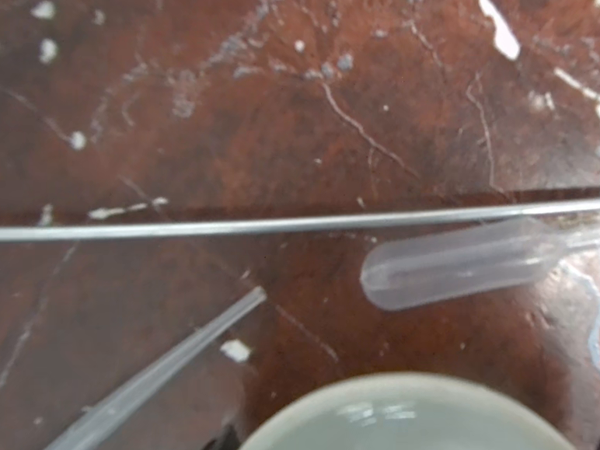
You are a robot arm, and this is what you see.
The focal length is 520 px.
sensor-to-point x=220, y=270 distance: 4.1 in.
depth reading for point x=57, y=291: 4.3 in.
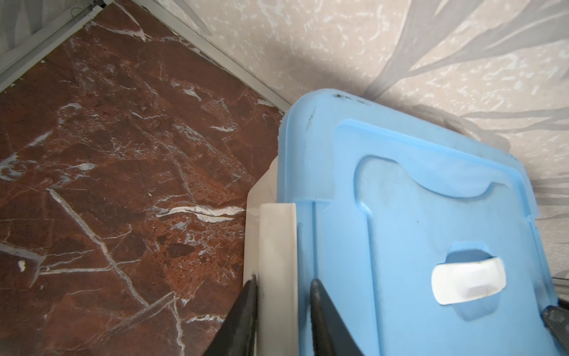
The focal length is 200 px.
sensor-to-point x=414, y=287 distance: 5.1 in.
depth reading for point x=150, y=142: 9.3 in.
